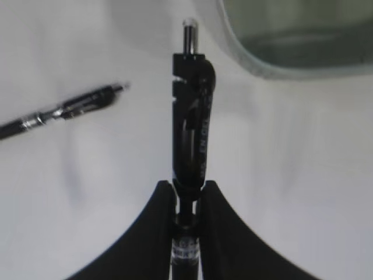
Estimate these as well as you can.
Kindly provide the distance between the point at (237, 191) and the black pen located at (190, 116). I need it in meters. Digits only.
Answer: 0.153
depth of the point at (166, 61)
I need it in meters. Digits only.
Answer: 0.242
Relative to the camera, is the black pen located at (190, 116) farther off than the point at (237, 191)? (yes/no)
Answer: no
